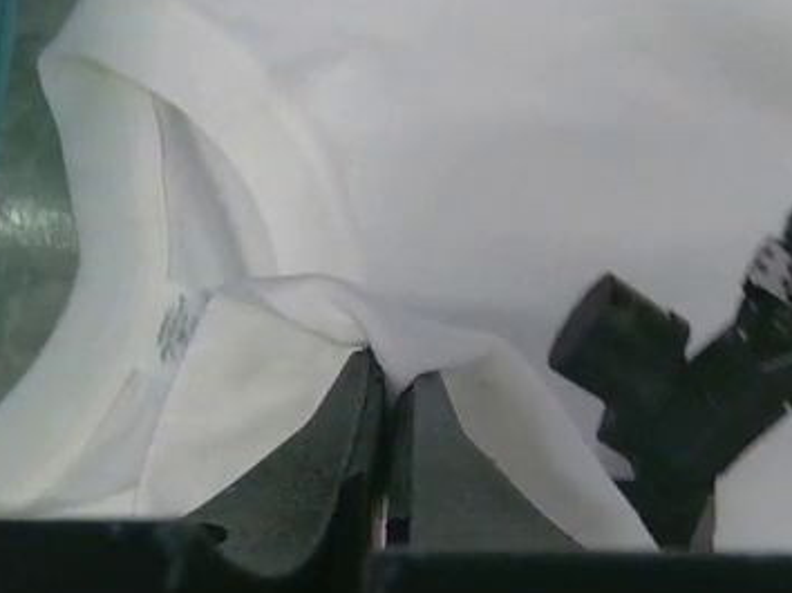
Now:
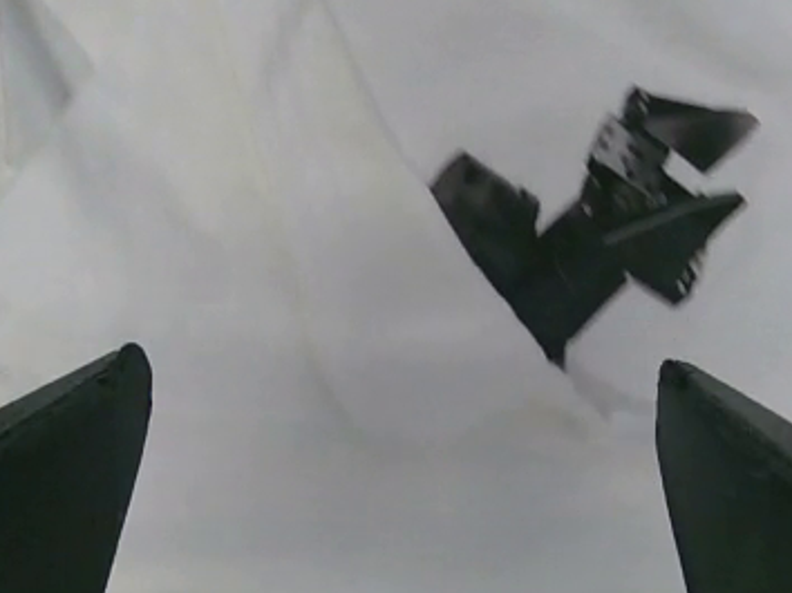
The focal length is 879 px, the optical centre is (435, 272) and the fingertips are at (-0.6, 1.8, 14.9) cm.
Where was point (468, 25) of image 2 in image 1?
[622, 146]
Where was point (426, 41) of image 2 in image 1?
[577, 163]
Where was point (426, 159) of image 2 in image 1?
[574, 283]
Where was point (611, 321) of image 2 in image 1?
[767, 454]
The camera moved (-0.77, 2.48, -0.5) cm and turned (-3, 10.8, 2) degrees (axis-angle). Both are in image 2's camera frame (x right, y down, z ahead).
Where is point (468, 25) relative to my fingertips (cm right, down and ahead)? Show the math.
In image 1: (622, 146)
Lens distortion: small
Without the rotation = (622, 146) rotated by (3, -10.8, -2) degrees = (449, 98)
Shift in y = 98 − 25 = 73 px
Pixels from centre = 98 − 272 = -174 px
Depth = (focal length × move down − pixels from centre × move ahead) / shift = (879 × 2.48 − (-174) × (-0.5)) / 73 = (2179.92 − 87) / 73 = 2092.92 / 73 = 28.7 cm
Right of the camera = (x − centre x) × depth / focal length = (468 − 435) × 28.7 / 879 = 1.1 cm
Down from the camera = (y − centre y) × depth / focal length = (25 − 272) × 28.7 / 879 = -8.1 cm
From the fingertips = (right, down, depth) − fingertips = (1.1, -8.1, 28.7) − (-0.6, 1.8, 14.9) = (1.7, -9.9, 13.8) cm
Is that point where the fingertips would close? no
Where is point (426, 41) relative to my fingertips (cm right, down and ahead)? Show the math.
In image 1: (577, 163)
Lens distortion: small
Without the rotation = (577, 163) rotated by (3, -10.8, -2) degrees = (406, 115)
Shift in y = 115 − 41 = 74 px
Pixels from centre = 115 − 272 = -157 px
Depth = (focal length × move down − pixels from centre × move ahead) / shift = (879 × 2.48 − (-157) × (-0.5)) / 74 = (2179.92 − 78.5) / 74 = 2101.42 / 74 = 28.4 cm
Right of the camera = (x − centre x) × depth / focal length = (426 − 435) × 28.4 / 879 = -0.3 cm
Down from the camera = (y − centre y) × depth / focal length = (41 − 272) × 28.4 / 879 = -7.5 cm
From the fingertips = (right, down, depth) − fingertips = (-0.3, -7.5, 28.4) − (-0.6, 1.8, 14.9) = (0.3, -9.3, 13.5) cm
Is that point where the fingertips would close? no
